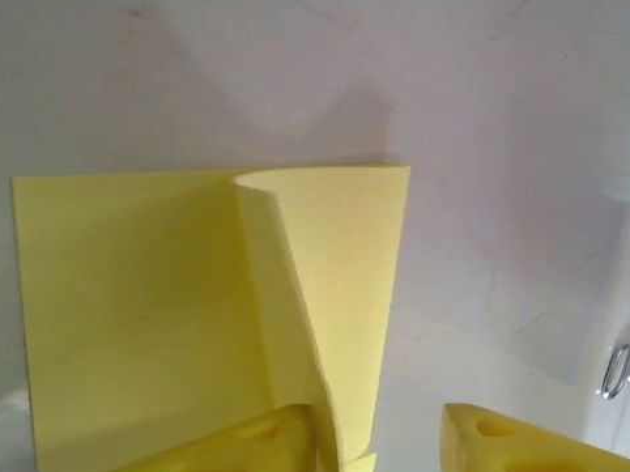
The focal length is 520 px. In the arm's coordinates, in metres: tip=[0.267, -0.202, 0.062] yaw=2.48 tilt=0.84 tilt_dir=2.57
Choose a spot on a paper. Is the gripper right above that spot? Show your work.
Paper: at (199, 301)
Going straight down, the gripper lands at: (230, 336)
Error right in the image ≈ -0.007 m
Error up in the image ≈ 0.012 m
Image right, in the arm's axes = (cos(yaw), sin(yaw)) = (cos(2.48), sin(2.48)) = (-0.789, 0.614)
Image up, in the arm's axes = (-sin(yaw), cos(yaw)) = (-0.614, -0.789)
Move = error right × image right + error up × image up = -0.007 × (-0.789, 0.614) + 0.012 × (-0.614, -0.789) = (-0.002, -0.014) m
Goal = tip + move = (0.267, -0.202) + (-0.002, -0.014) = (0.265, -0.216) m
Distance to move = √((-0.002)² + (-0.014)²) = 0.014 m
Lined up (within 0.02 m)? 0.014 < 0.02, so yes
